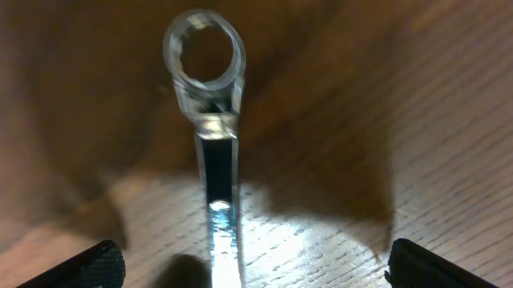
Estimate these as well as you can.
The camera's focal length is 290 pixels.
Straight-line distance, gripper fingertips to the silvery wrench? 55 millimetres.
